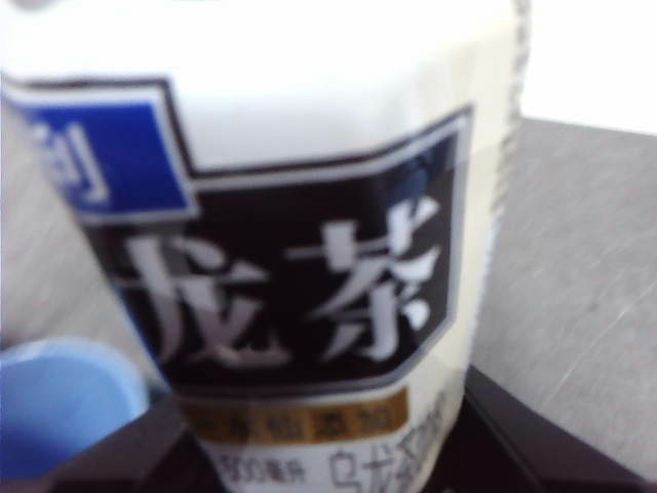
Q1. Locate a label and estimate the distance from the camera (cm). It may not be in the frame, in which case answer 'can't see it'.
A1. x=308, y=256, 5.7 centimetres

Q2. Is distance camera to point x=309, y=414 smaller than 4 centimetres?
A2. No

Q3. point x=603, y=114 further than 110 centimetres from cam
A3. No

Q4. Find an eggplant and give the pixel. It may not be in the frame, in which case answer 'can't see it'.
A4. can't see it

